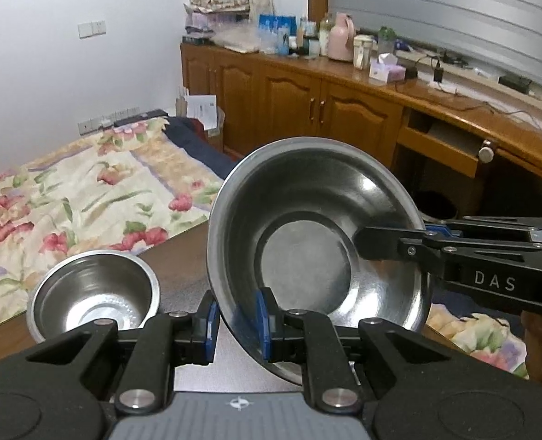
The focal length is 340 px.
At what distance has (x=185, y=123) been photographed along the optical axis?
1.306 meters

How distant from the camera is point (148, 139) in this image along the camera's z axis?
1.198 meters

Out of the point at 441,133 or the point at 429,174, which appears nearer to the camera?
the point at 441,133

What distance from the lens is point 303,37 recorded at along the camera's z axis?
158.6 centimetres

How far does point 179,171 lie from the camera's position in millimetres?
1042

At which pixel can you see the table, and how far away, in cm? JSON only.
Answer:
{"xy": [183, 254], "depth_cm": 37.2}

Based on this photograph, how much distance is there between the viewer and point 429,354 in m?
0.079

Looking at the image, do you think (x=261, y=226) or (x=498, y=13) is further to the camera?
(x=498, y=13)

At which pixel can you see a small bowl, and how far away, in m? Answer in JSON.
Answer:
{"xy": [94, 296], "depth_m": 0.301}

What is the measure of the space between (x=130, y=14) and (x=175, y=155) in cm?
119.7

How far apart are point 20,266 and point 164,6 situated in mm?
1778

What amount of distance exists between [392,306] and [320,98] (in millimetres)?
1302

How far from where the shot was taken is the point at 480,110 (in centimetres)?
107.5

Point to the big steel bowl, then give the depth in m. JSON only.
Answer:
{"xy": [312, 240], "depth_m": 0.206}

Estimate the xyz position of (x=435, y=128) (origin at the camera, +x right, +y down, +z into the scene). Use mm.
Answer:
(619, -336, 1141)

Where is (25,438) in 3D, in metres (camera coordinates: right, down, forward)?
(-0.041, 0.038, 0.038)

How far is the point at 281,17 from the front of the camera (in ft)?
5.342

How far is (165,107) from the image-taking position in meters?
2.091

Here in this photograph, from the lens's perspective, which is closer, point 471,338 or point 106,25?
point 471,338

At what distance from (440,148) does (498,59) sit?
58.2 centimetres
